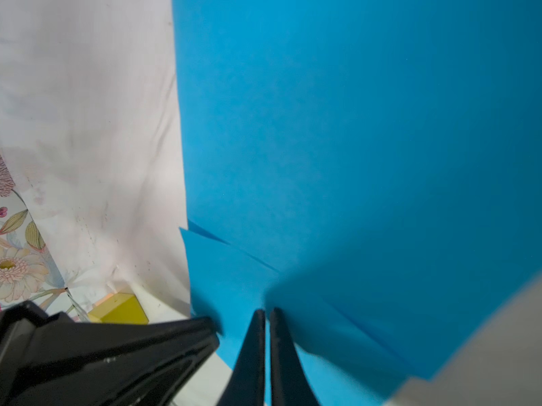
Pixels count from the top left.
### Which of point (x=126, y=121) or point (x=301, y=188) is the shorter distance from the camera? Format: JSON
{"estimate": "point (x=301, y=188)"}

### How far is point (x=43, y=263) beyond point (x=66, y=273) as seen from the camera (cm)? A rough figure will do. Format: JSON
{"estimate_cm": 9}

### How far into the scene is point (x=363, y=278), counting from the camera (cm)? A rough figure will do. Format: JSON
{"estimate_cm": 7}

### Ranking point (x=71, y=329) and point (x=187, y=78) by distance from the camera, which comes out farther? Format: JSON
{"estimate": "point (x=71, y=329)"}

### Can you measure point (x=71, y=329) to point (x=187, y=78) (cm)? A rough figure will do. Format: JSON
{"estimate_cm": 12}

